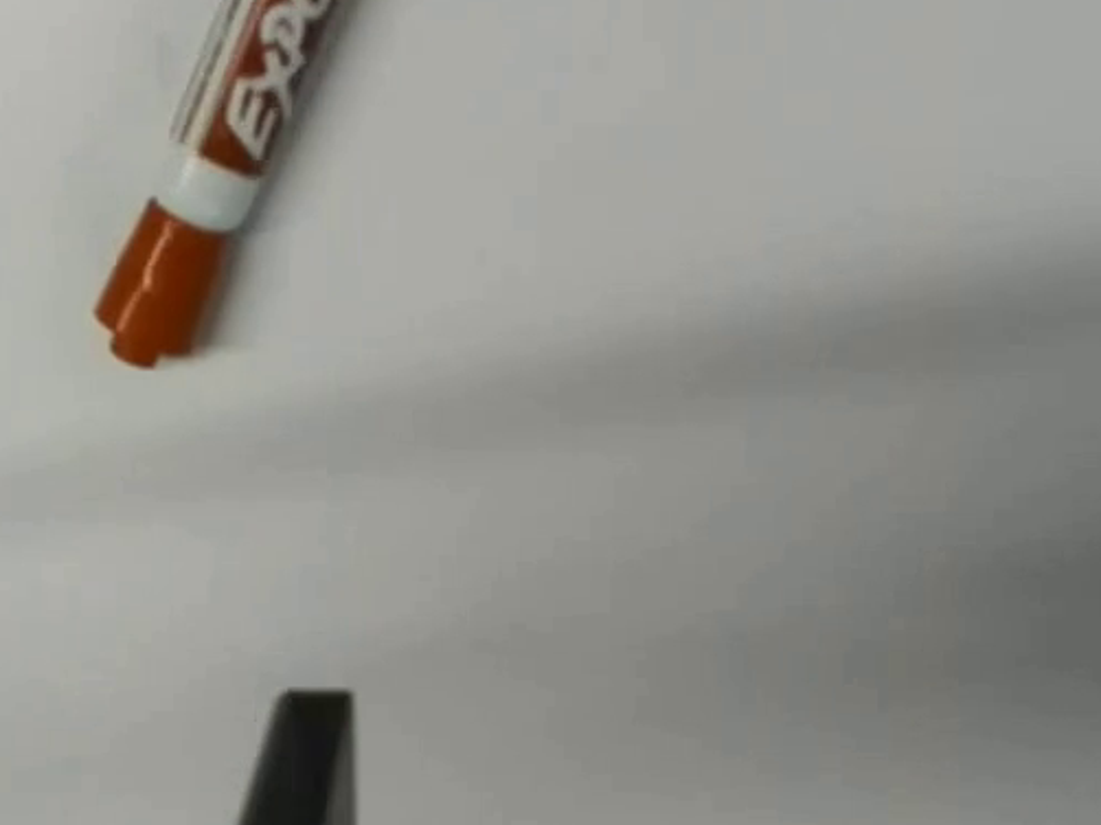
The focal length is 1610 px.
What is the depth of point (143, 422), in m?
0.299
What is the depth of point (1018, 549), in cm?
31.3
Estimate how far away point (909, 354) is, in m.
0.297
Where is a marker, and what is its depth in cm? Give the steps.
Location: (257, 71)
Opposite edges: (206, 34), (315, 81)
Size in pixels = sqrt((315 - 206)^2 + (81 - 34)^2) = 119 px
Real size ≈ 1.9 cm
Distance = focal length * real size / size in pixels = 1610 * 1.9 / 119 = 25.7 cm
